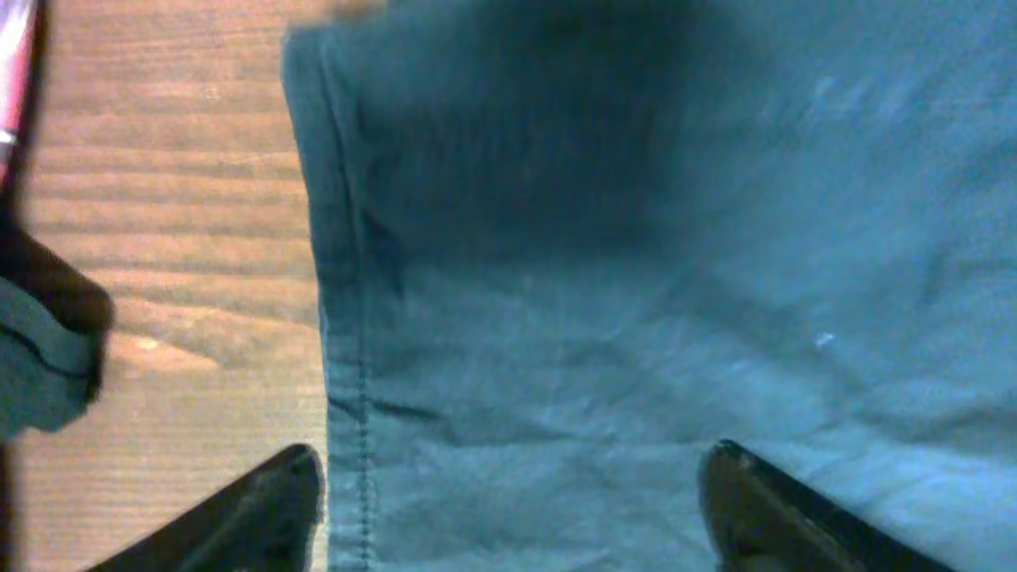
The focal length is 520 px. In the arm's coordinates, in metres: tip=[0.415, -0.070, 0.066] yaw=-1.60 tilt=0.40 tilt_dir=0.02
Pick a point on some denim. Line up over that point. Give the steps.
Denim: at (665, 199)
Going straight down, the gripper lands at: (514, 376)
Offset right in the picture ≈ 0.046 m
Offset up in the picture ≈ 0.057 m
Picture right, in the arm's axes = (cos(yaw), sin(yaw)) = (cos(-1.60), sin(-1.60)) = (-0.029, -1.000)
Picture up, in the arm's axes = (-sin(yaw), cos(yaw)) = (1.000, -0.029)
Move = offset right * picture right + offset up * picture up = 0.046 * (-0.029, -1.000) + 0.057 * (1.000, -0.029) = (0.056, -0.048) m
Goal = tip + move = (0.415, -0.070) + (0.056, -0.048) = (0.471, -0.118) m
Distance to move = sqrt(0.056^2 + (-0.048)^2) = 0.074 m
Already lined up (within 0.02 m)? 0.074 >= 0.02, so no
